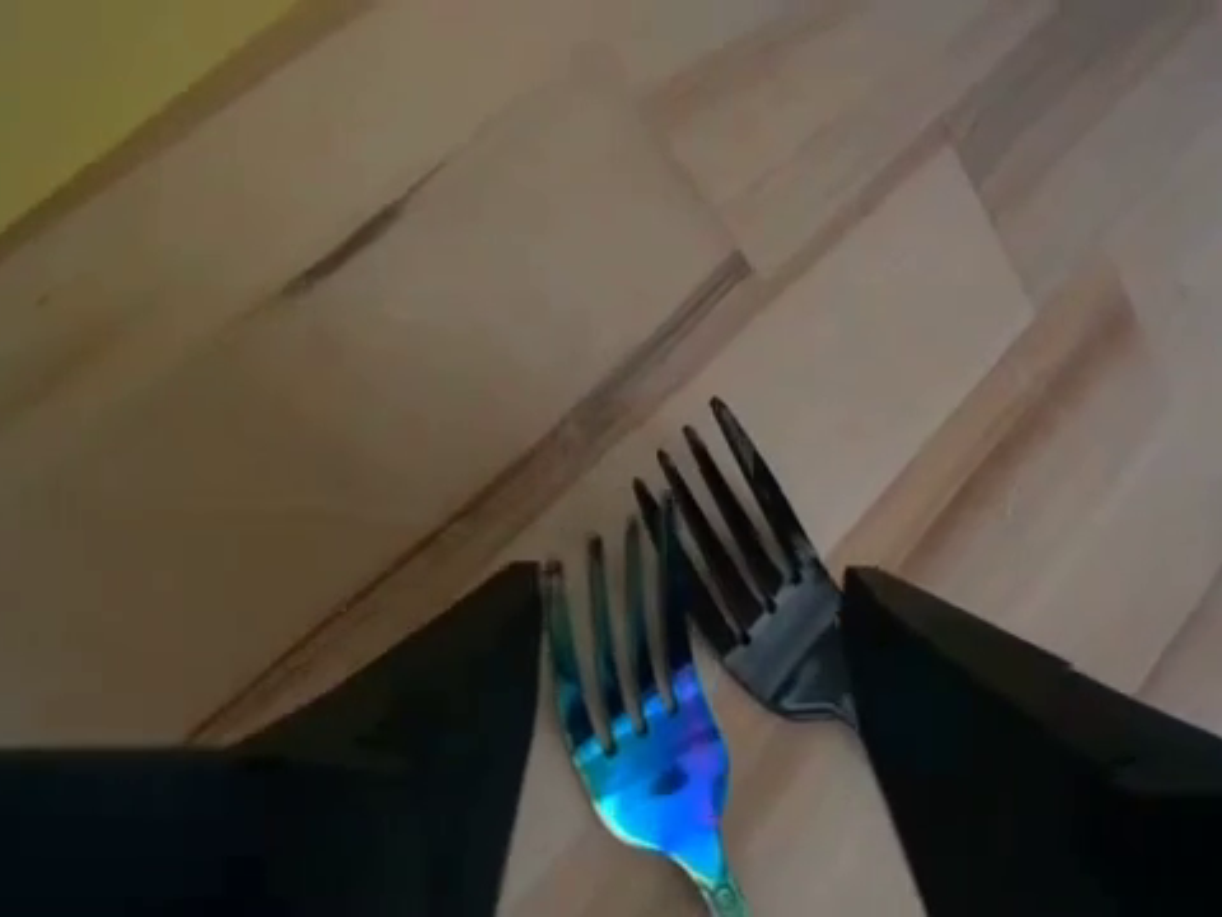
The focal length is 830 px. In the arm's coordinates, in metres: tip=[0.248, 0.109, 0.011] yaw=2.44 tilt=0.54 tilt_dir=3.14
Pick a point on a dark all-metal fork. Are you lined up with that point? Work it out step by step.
Dark all-metal fork: at (770, 622)
Going straight down, the gripper lands at: (631, 582)
Error right in the image: about 0.027 m
Error up in the image: about -0.009 m
Image right, in the arm's axes = (cos(yaw), sin(yaw)) = (cos(2.44), sin(2.44)) = (-0.764, 0.645)
Image up, in the arm's axes = (-sin(yaw), cos(yaw)) = (-0.645, -0.764)
Move = error right * image right + error up * image up = 0.027 * (-0.764, 0.645) + (-0.009) * (-0.645, -0.764) = (-0.015, 0.024) m
New position = tip + move = (0.248, 0.109) + (-0.015, 0.024) = (0.233, 0.133) m
Distance to move = sqrt((-0.015)^2 + 0.024^2) = 0.028 m
Lined up (within 0.02 m)? 0.028 >= 0.02, so no
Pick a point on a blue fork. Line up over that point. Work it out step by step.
Blue fork: at (650, 765)
Going straight down, the gripper lands at: (631, 582)
Error right in the image: about 0.003 m
Error up in the image: about -0.029 m
Image right, in the arm's axes = (cos(yaw), sin(yaw)) = (cos(2.44), sin(2.44)) = (-0.764, 0.645)
Image up, in the arm's axes = (-sin(yaw), cos(yaw)) = (-0.645, -0.764)
Move = error right * image right + error up * image up = 0.003 * (-0.764, 0.645) + (-0.029) * (-0.645, -0.764) = (0.016, 0.024) m
New position = tip + move = (0.248, 0.109) + (0.016, 0.024) = (0.264, 0.133) m
Distance to move = sqrt(0.016^2 + 0.024^2) = 0.029 m
Already lined up (within 0.02 m)? 0.029 >= 0.02, so no
